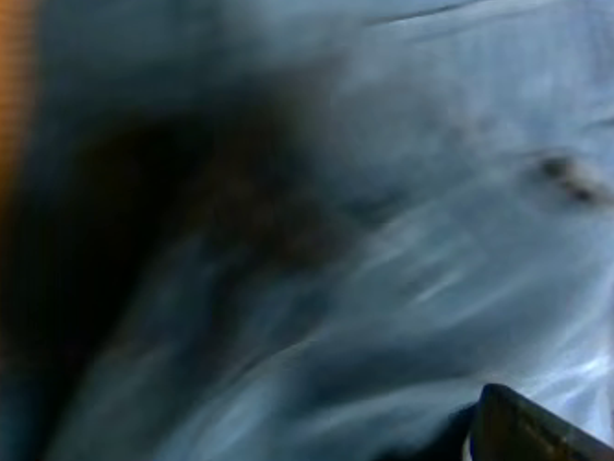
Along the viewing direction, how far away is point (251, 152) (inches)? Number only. 5.0
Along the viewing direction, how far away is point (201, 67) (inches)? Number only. 4.6
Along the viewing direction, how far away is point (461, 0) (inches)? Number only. 7.4
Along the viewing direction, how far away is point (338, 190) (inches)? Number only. 5.7
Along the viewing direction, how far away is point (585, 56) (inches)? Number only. 10.1
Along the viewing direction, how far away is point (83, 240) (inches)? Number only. 4.2
